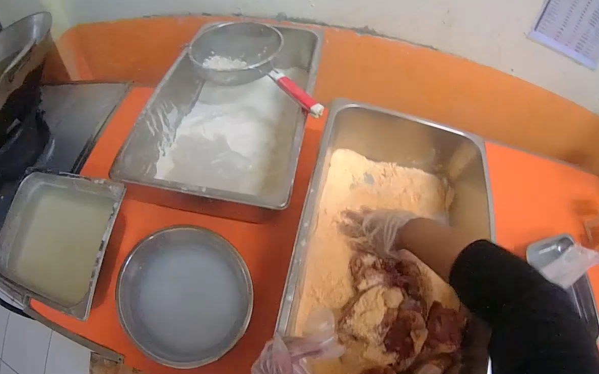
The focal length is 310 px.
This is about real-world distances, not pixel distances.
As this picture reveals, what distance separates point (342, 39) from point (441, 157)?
0.421 m

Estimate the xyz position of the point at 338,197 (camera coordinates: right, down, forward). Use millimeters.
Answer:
(80, 21, 632)

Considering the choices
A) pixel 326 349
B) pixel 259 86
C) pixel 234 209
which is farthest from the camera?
pixel 259 86

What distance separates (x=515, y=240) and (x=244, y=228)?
0.640 metres

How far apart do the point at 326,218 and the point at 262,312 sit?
8.45 inches

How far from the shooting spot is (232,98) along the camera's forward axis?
788 mm

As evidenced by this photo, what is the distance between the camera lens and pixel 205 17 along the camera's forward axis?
2.508ft

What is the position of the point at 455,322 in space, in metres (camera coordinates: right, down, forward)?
(0.257, 0.226, 0.436)

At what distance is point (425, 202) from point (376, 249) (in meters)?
0.205

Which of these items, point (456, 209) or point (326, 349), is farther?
point (456, 209)

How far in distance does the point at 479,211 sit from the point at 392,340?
0.944 feet

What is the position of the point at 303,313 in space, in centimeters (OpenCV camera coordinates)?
(0.6, 21.2, 49.6)

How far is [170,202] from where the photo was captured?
576mm

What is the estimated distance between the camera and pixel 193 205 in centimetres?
57.3

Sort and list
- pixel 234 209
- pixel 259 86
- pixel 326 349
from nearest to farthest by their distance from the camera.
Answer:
pixel 326 349 → pixel 234 209 → pixel 259 86

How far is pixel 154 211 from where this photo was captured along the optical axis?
0.573m

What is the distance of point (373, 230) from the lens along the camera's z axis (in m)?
0.504

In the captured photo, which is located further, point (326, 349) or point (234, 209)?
point (234, 209)

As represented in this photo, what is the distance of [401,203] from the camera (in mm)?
628

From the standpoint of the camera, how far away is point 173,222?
0.573 m

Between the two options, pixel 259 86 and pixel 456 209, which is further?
pixel 259 86

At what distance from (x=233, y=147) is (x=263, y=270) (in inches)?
10.50

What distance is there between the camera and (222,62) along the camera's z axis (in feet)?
2.426
